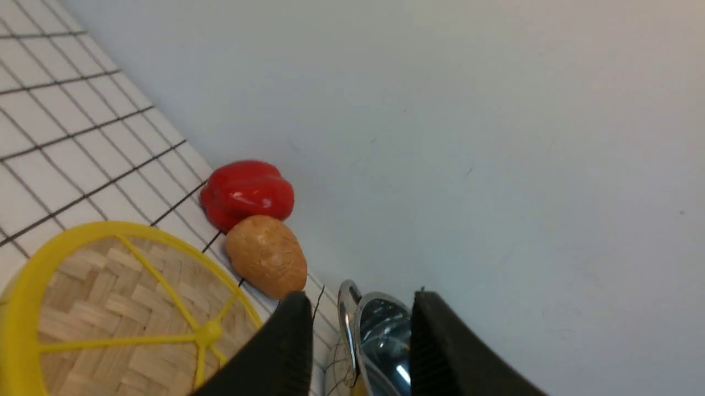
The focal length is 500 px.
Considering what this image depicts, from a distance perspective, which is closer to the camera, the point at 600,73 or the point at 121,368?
the point at 121,368

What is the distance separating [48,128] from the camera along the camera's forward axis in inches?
15.04

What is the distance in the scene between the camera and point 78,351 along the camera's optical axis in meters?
0.268

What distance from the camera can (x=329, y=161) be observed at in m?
0.565

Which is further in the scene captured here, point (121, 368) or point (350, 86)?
point (350, 86)

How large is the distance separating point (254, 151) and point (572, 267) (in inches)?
16.07

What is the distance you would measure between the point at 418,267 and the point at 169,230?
309 mm

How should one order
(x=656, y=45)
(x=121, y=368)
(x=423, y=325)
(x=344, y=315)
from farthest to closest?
(x=656, y=45), (x=344, y=315), (x=121, y=368), (x=423, y=325)

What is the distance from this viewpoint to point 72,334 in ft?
0.892

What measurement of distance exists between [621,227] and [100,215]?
1.805 feet

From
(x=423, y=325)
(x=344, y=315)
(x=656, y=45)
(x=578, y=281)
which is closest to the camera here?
(x=423, y=325)

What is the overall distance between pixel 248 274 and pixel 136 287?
144 mm

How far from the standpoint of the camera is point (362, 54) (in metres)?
0.515

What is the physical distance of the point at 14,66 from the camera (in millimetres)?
390

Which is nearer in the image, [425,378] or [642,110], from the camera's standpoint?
[425,378]

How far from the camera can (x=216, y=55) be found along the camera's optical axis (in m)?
0.520

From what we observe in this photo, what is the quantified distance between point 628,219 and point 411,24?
34.1 centimetres

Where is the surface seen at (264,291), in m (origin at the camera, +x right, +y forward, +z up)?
(-0.087, 0.475, -0.084)

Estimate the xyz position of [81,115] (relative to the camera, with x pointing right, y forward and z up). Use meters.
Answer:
(-0.232, 0.424, 0.076)

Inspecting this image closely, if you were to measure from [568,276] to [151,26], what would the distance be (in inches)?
21.88

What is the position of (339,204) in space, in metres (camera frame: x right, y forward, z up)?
(-0.018, 0.586, 0.000)

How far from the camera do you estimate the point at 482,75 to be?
52.1 centimetres

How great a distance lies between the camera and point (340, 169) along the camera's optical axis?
568 mm
